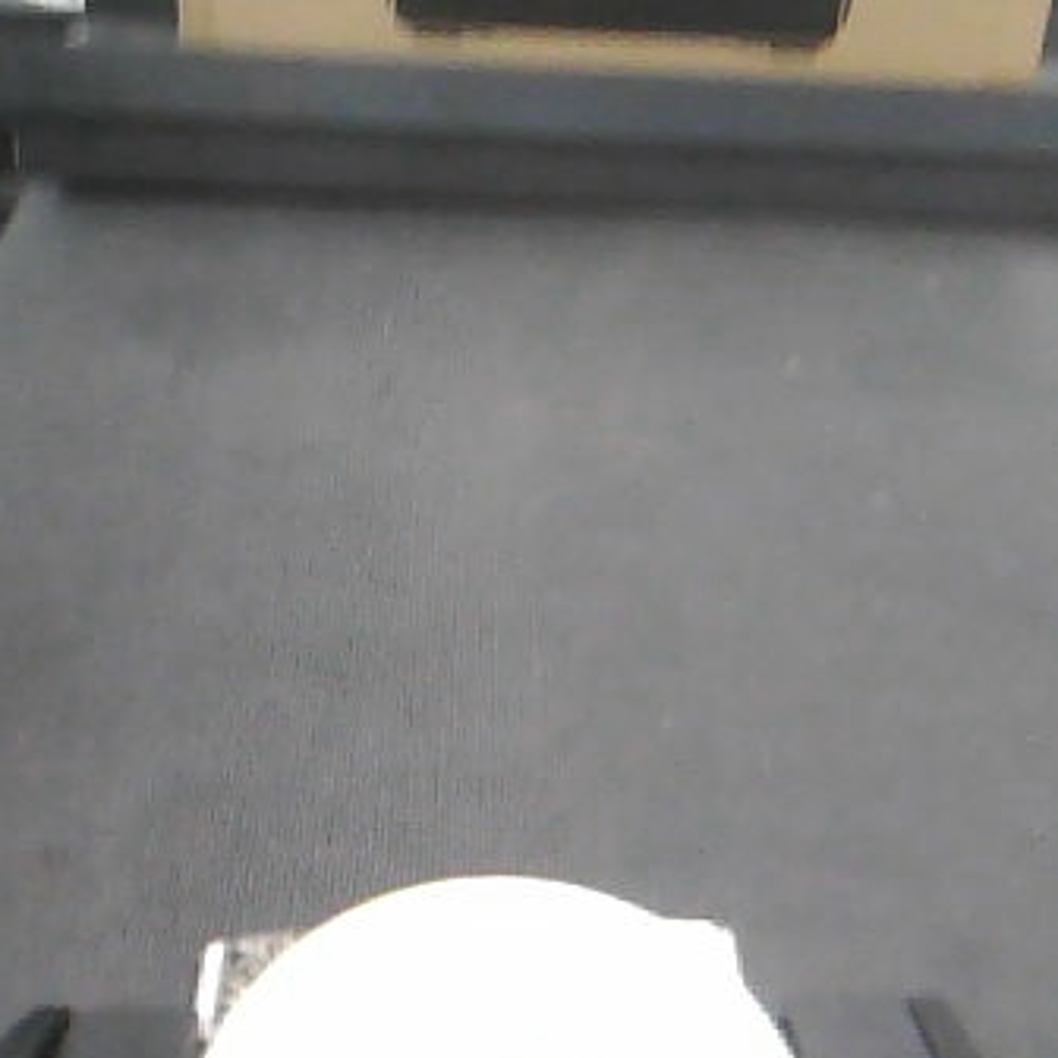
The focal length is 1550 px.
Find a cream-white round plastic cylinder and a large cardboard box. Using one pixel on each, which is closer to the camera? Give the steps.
Cream-white round plastic cylinder: at (555, 1056), depth ~ 11.1 cm
Large cardboard box: at (823, 26), depth ~ 82.6 cm
Compare the depths: 11.1 < 82.6
Closer: cream-white round plastic cylinder
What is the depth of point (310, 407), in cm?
70.7
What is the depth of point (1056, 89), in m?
0.821
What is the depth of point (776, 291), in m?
0.804
